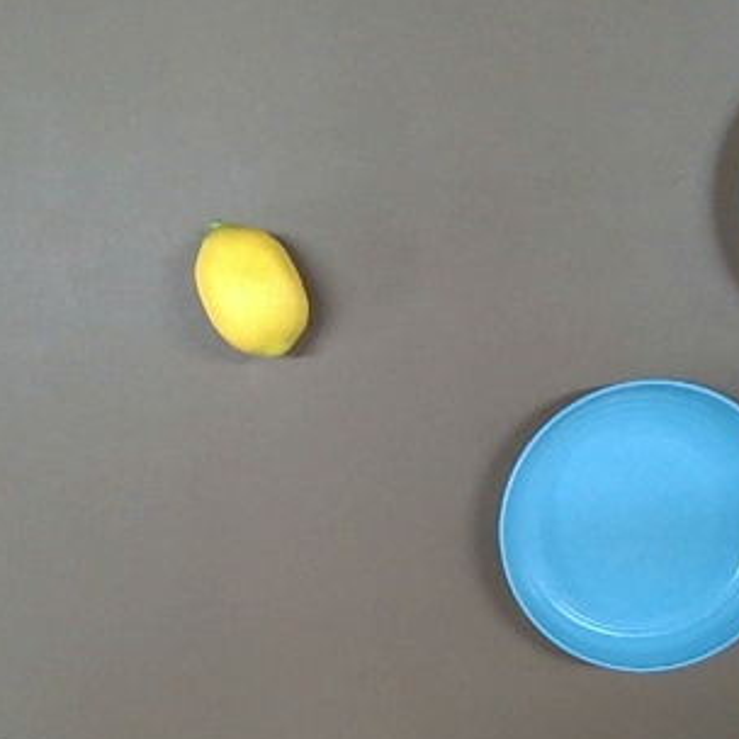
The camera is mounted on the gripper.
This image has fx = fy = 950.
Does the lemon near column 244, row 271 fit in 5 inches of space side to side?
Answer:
yes
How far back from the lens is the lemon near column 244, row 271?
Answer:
22.4 inches
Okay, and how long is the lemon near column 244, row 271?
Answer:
3.5 inches
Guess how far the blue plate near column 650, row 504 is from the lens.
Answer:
25.2 inches
